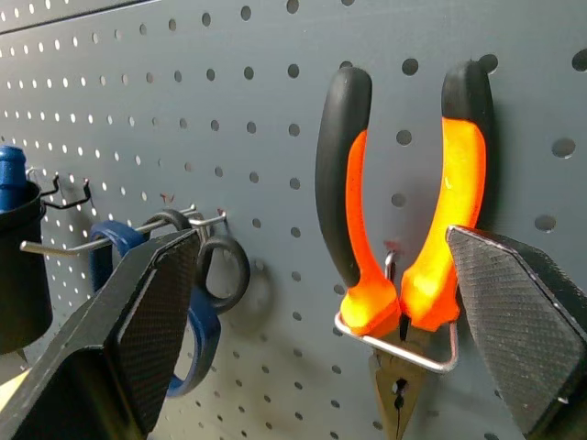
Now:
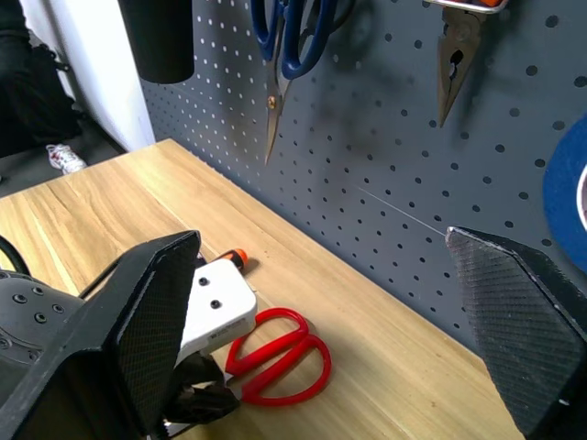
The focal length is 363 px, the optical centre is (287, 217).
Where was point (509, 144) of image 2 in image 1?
out of view
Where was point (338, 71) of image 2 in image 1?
[240, 340]
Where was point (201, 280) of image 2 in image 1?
out of view
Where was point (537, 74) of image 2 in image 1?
hidden
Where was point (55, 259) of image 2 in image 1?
out of view
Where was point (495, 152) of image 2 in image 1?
out of view
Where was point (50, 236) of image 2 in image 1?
out of view
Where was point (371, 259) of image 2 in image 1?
out of view
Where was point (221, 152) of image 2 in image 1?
hidden
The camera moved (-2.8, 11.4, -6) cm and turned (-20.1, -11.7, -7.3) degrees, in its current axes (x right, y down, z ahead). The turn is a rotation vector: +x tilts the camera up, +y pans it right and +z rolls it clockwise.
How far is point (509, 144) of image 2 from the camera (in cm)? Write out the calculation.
Same point in image 1: out of view, so can't triangulate
Depth ≈ 22.6 cm
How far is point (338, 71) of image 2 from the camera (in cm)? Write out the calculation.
Same point in image 1: (240, 340)
Lens distortion: small
Without the rotation = (240, 340) rotated by (20.1, 11.7, 7.3) degrees = (309, 206)
Shift in y = 206 - 71 = 135 px
Pixels from centre = 206 - 217 = -11 px
Depth = (focal length · move down - pixels from centre · move ahead) / shift = (363 · 11.4 - (-11) · (-6)) / 135 = (4138.2 - 66) / 135 = 4072.2 / 135 = 30.2 cm
